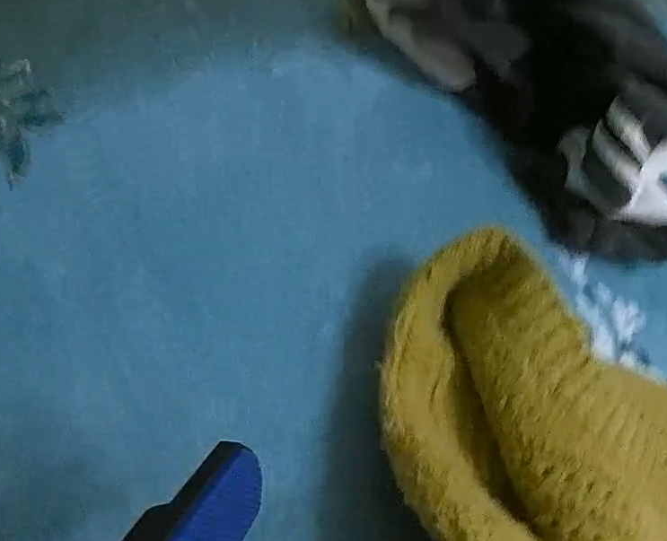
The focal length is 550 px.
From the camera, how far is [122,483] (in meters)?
0.18

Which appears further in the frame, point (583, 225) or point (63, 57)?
point (583, 225)

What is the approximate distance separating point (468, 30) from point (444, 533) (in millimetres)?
266

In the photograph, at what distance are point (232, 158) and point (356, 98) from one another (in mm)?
94

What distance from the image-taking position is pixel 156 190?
23.7 centimetres

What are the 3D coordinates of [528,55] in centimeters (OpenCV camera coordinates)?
(11.4, -13.5, 30.8)

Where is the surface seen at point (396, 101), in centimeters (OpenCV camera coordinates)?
(3.5, -10.4, 32.8)

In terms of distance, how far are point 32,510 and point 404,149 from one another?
10.30 inches

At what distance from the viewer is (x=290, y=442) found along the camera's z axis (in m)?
0.21

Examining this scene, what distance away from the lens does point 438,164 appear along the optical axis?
320 mm

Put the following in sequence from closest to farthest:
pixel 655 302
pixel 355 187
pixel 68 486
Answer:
pixel 68 486 → pixel 355 187 → pixel 655 302

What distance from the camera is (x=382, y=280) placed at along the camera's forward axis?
0.27 metres

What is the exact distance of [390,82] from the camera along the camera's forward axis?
335 millimetres

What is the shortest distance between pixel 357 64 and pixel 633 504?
28.7cm

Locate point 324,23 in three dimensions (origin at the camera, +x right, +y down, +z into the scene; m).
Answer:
(-0.013, -0.157, 0.332)

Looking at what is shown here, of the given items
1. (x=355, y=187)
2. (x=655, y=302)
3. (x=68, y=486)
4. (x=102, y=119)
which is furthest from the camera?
(x=655, y=302)

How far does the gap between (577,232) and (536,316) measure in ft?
0.45

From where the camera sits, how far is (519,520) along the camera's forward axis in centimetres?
17.5

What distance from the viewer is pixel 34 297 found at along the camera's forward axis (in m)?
0.19

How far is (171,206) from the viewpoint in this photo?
23.7 cm

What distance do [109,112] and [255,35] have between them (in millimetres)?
105

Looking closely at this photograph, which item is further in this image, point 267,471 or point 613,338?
point 613,338

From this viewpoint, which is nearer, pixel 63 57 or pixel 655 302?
pixel 63 57
